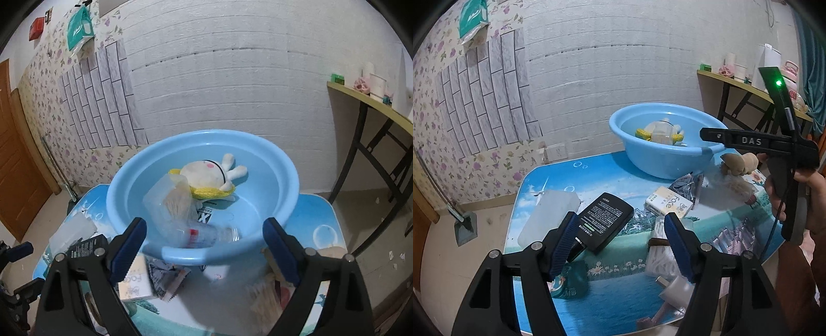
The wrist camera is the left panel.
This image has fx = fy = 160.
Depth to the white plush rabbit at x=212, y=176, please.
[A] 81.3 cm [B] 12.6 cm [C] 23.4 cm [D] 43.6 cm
C
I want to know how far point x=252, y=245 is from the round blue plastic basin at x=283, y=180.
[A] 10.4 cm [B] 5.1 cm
A
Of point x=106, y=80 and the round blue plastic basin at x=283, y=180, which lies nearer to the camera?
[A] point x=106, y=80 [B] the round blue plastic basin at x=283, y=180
B
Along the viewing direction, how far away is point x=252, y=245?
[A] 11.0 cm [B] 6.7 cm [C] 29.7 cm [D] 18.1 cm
A
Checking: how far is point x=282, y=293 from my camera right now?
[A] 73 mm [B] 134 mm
B
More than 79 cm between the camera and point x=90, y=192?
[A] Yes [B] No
B
